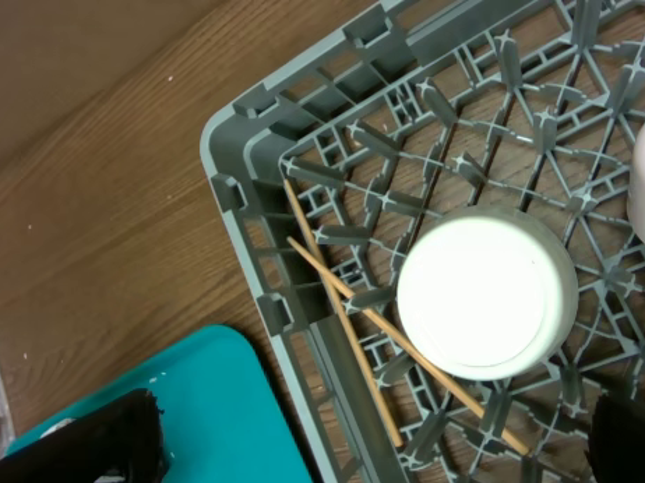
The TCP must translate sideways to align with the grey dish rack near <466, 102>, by 7.1 centimeters right.
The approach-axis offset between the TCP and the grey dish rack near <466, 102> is 30.3 centimeters.
